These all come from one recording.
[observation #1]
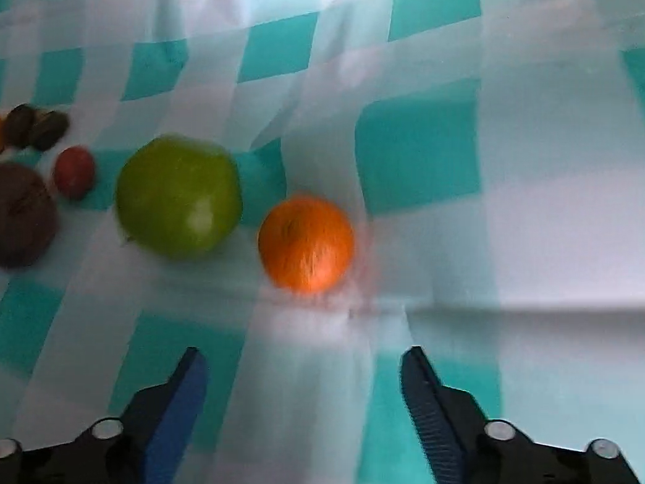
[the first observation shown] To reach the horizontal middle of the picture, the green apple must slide right.
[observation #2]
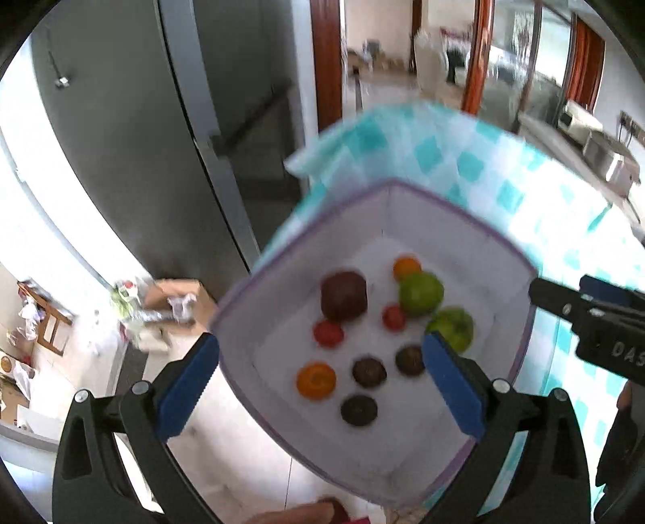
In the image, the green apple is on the right.
